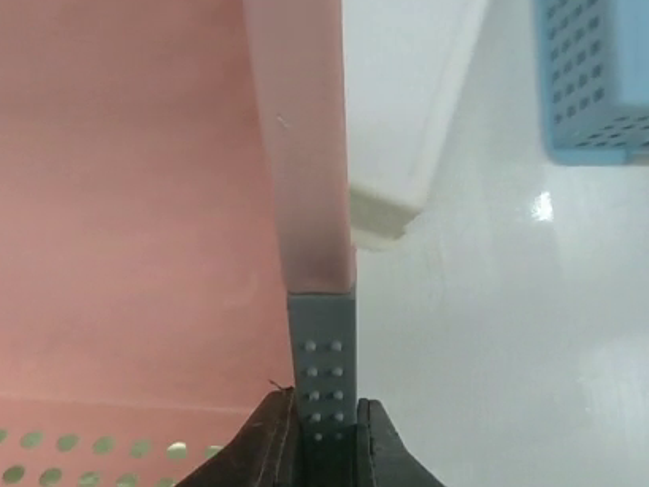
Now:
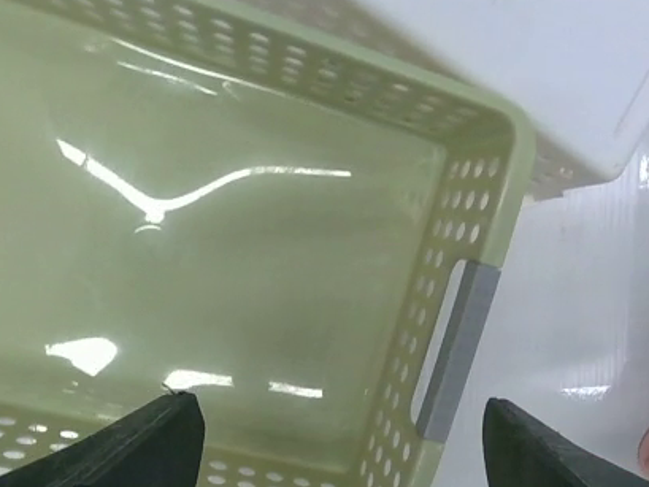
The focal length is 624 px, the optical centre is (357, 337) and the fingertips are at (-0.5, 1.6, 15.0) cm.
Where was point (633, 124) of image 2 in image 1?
[427, 165]
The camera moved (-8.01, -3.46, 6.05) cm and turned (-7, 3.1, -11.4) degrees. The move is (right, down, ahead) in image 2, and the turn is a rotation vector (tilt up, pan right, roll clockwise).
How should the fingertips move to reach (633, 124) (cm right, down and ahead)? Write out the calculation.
Same point in image 1: (427, 165)
Lens distortion: small
With the camera's turn undone = (427, 165) rotated by (7, -3.1, 11.4) degrees = (437, 96)
Shift in x = 437 - 633 = -196 px
Pixels from centre = 437 - 357 = 80 px
Depth = (focal length * move right - pixels from centre * move ahead) / shift = (624 * (-8.01) - 80 * 6.05) / (-196) = (-4998.24 - 484) / (-196) = -5482.24 / (-196) = 28.0 cm
Right of the camera ~ 12.6 cm
Down from the camera ~ -9.7 cm
From the fingertips = (right, down, depth) - fingertips = (12.6, -9.7, 28.0) - (-0.5, 1.6, 15.0) = (13.1, -11.3, 13.0) cm
Between the fingers? no
